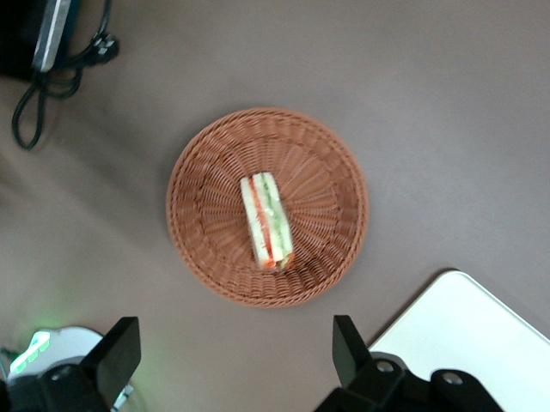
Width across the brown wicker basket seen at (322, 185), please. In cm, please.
28.8 cm

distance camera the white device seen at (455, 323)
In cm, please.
55.4 cm

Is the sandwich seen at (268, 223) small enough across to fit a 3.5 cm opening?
No

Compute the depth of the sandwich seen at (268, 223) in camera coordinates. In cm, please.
43.8 cm

